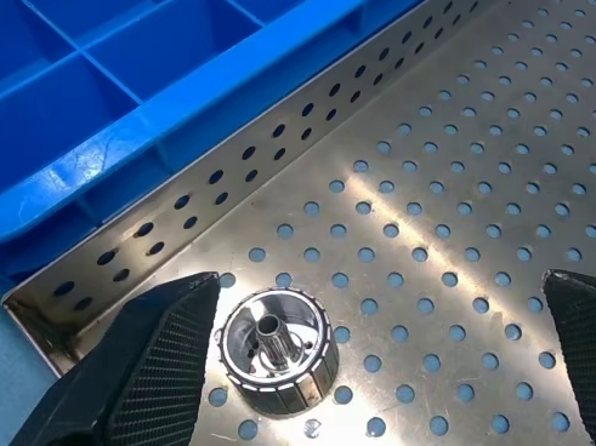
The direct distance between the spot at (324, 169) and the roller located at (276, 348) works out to 10.0 centimetres.
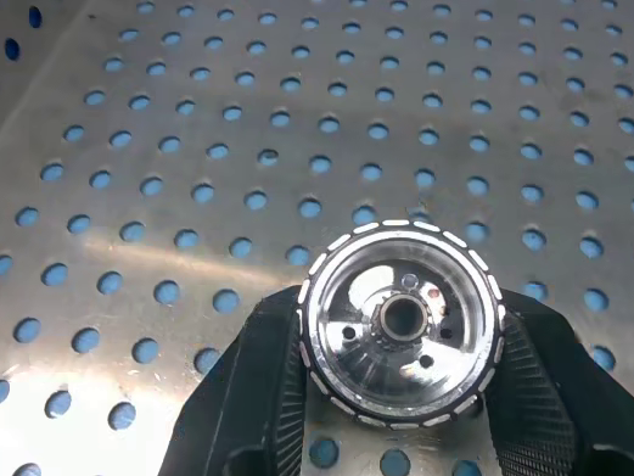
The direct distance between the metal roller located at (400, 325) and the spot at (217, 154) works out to 9.6 centimetres.
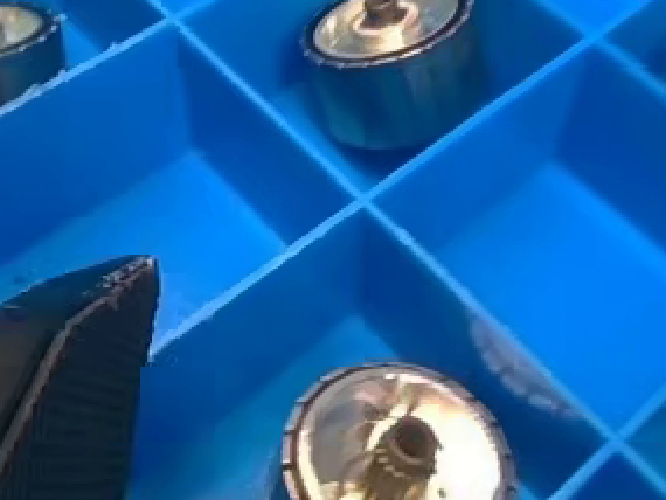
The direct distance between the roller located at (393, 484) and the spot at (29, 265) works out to 8.4 centimetres.
